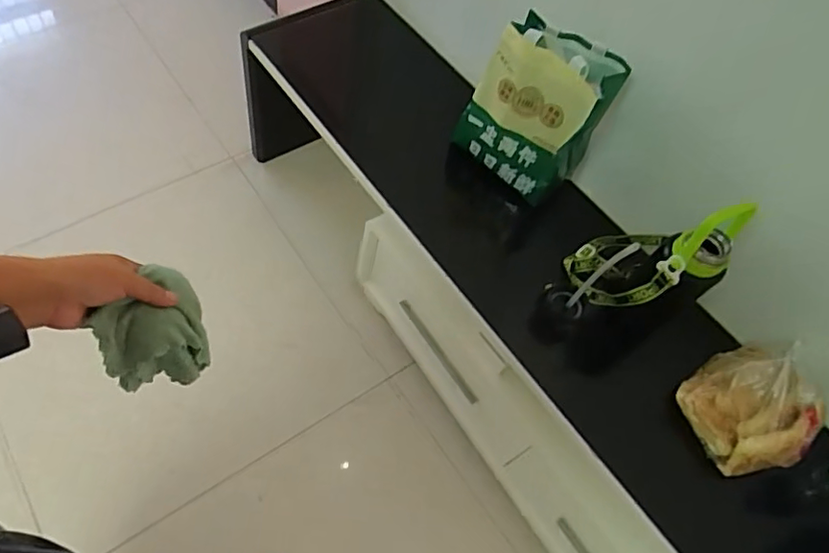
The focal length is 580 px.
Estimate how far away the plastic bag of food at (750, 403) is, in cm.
88.3
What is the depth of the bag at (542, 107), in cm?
107.0
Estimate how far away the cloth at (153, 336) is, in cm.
56.3
